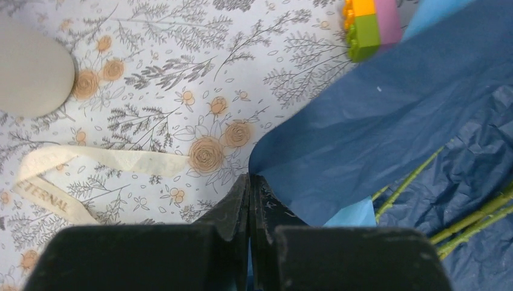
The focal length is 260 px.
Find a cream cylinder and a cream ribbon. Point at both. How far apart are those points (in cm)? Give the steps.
Cream cylinder: at (36, 62), depth ≈ 26.7 cm
Cream ribbon: at (152, 163), depth ≈ 28.5 cm
Gap in the image plane ≈ 15.5 cm
Depth gap = 28.5 − 26.7 = 1.8 cm
Total distance = √(gap in the image plane² + depth gap²) = √(15.5² + 1.8²) = 15.6 cm
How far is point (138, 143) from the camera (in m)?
0.292
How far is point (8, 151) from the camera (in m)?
0.316
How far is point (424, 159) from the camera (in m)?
0.227
